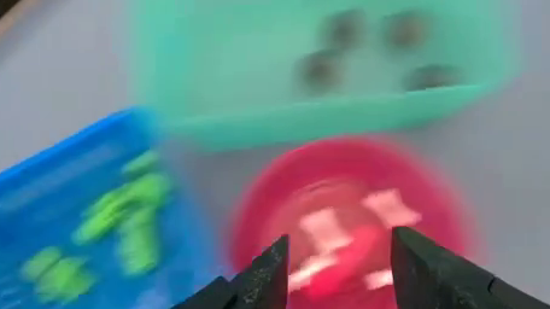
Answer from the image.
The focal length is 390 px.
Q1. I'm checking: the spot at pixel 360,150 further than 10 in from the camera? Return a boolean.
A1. false

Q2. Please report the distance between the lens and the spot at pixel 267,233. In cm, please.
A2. 22.0

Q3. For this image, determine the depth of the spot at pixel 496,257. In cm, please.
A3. 22.0

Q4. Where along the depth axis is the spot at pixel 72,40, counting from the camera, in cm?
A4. 27.5

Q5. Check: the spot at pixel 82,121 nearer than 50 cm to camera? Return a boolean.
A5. true

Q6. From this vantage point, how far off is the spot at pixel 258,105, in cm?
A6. 25.5

